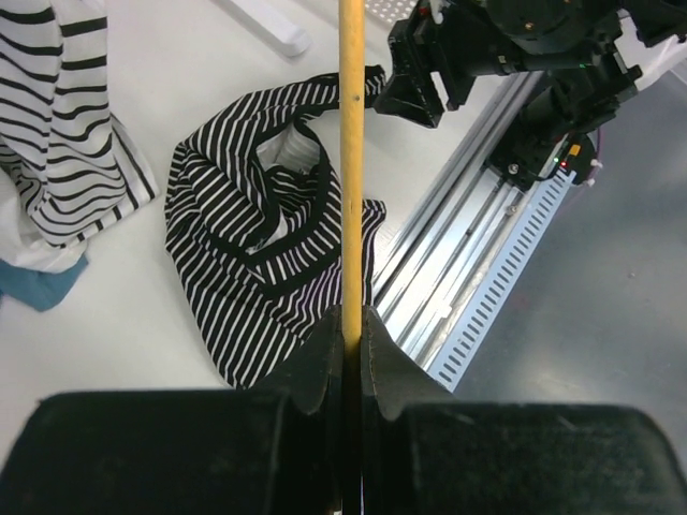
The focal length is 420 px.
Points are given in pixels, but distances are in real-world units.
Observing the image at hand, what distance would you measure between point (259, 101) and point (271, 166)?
0.278ft

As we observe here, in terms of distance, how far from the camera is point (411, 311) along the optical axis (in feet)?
1.59

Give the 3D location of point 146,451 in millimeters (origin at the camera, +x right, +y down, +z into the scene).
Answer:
(-15, 14, 31)

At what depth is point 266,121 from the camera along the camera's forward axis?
41.4cm

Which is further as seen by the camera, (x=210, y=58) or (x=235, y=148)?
(x=210, y=58)

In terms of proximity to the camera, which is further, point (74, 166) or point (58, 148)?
point (74, 166)

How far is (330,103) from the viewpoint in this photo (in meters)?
0.45

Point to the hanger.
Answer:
(351, 161)

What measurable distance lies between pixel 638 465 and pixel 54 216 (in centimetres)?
39.8

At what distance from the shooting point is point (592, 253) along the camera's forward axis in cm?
56.0

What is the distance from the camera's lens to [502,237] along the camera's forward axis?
0.53m

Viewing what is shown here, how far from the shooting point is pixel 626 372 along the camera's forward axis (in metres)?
0.54

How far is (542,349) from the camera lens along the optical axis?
0.52 meters

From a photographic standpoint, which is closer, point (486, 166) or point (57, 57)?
point (57, 57)

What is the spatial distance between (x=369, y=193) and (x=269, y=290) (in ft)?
0.66

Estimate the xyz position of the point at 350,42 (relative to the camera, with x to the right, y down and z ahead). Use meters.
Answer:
(0.000, -0.050, 0.097)

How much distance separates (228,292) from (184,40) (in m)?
0.30

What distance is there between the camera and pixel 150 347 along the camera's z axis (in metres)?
0.41
